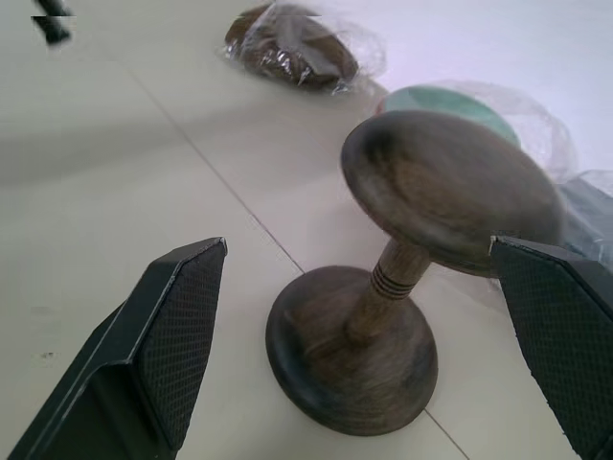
Need depth of the spot at 427,249 from the camera.
1) 17 cm 2) 11 cm
=> 1)
Need depth of the spot at 545,386 from the camera.
1) 4 cm 2) 8 cm
=> 2)
Need depth of the hat stand at 451,187 from the camera.
1) 12 cm 2) 17 cm
=> 2)
Need depth of the spot at 264,70 from the camera.
1) 91 cm 2) 40 cm 3) 60 cm 4) 136 cm
=> 3)
Need depth of the spot at 419,196 from the camera.
1) 158 cm 2) 75 cm 3) 35 cm 4) 17 cm
=> 4)
Need depth of the spot at 351,391 from the camera.
1) 30 cm 2) 21 cm
=> 1)
How far is the spot at 408,98 from where the picture was taken?
1) 56 cm 2) 27 cm
=> 1)
Is it more than 4 cm from the camera to the spot at 496,239?
1) Yes 2) No
=> 1)
